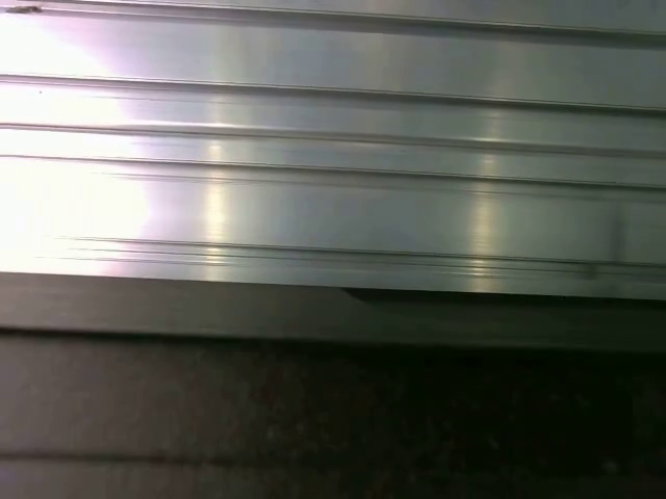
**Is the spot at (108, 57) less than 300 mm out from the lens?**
Yes

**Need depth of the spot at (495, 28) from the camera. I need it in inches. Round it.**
8 in

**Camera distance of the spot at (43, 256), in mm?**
221 mm

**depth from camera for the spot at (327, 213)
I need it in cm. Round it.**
22 cm

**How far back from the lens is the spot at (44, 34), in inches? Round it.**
8 in

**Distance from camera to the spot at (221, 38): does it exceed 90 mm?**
Yes

